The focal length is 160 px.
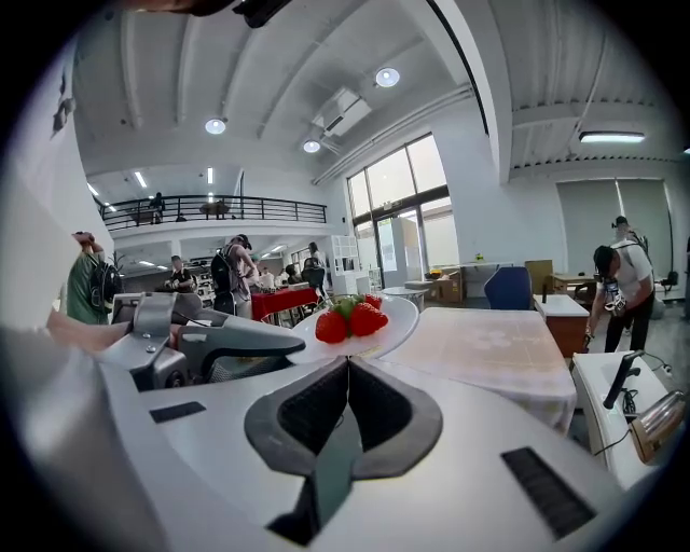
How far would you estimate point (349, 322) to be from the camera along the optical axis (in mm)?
160

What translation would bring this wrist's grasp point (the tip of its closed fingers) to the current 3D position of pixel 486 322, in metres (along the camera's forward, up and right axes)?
(0.477, -0.151, 0.627)

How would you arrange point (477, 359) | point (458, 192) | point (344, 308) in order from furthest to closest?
point (458, 192) → point (477, 359) → point (344, 308)

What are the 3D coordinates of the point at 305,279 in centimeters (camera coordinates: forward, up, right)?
(271.0, -4.0, -72.6)

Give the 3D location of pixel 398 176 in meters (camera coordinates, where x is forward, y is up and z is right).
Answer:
(4.304, 3.040, 1.502)

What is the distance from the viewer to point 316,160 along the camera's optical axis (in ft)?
19.540

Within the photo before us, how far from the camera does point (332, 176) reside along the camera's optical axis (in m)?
5.698

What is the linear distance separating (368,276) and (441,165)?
12.177ft

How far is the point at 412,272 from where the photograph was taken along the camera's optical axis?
350.7 centimetres

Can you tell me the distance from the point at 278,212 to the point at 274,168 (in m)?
1.725

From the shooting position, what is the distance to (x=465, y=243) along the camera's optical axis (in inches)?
122.83

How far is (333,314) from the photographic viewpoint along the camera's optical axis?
164 mm

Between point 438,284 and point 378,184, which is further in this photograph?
point 378,184

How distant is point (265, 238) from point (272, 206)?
1.127m

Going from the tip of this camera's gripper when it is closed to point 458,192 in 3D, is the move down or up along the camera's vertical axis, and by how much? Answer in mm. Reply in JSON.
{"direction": "up", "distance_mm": 1979}

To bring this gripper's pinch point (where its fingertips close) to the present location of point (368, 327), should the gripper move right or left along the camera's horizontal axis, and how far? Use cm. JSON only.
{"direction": "right", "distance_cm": 2.6}

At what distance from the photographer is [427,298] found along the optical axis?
342.1 cm

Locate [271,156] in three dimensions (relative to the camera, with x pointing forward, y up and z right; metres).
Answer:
(4.737, 4.346, -2.775)

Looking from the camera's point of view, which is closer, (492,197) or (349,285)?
(492,197)

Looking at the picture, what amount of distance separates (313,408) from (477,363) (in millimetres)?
524

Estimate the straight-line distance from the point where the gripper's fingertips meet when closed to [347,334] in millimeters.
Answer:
53

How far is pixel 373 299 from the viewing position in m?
0.185

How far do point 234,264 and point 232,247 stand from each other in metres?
0.217

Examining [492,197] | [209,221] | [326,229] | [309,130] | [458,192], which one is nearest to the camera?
[492,197]

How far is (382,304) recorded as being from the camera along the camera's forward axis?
7.43 inches

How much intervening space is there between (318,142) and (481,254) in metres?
5.476

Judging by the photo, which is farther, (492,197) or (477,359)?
(492,197)
